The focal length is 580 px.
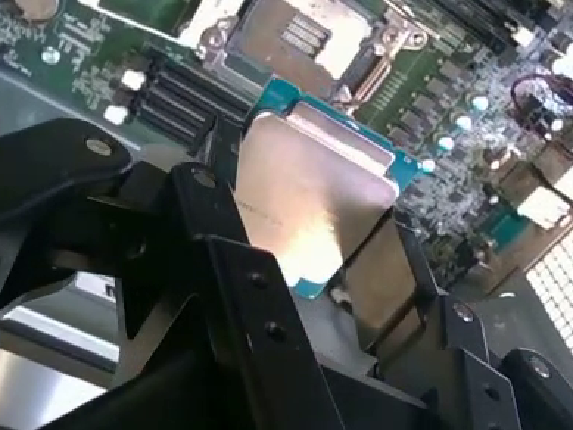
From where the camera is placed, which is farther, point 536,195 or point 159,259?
point 536,195

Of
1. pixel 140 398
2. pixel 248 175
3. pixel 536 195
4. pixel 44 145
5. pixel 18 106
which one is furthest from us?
pixel 536 195

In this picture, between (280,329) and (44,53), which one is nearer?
(280,329)

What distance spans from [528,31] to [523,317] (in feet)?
0.45

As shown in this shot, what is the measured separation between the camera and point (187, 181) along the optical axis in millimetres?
107

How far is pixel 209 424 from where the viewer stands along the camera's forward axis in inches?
2.80

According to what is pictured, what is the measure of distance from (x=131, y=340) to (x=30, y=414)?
11.8 cm

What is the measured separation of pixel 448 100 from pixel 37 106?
204 millimetres

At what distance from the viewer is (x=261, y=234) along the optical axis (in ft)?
0.50

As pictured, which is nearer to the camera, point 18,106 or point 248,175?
point 248,175

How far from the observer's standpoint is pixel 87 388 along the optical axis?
18.9cm

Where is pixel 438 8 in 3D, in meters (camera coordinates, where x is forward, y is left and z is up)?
(0.270, -0.071, 0.097)

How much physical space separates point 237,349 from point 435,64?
0.805 feet

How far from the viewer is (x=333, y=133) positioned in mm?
139

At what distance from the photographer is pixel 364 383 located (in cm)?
8.9

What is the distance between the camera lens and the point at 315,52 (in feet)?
0.92

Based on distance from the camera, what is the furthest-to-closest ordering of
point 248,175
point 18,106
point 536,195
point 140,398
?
1. point 536,195
2. point 18,106
3. point 248,175
4. point 140,398

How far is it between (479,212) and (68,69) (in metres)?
0.23

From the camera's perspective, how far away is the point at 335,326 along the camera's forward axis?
0.944 feet

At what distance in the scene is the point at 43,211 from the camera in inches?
3.49

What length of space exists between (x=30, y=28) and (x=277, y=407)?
26.7cm

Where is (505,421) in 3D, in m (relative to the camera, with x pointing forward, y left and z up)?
(0.087, -0.033, -0.031)

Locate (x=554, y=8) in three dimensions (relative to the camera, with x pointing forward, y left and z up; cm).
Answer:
(25.5, -11.9, 9.2)
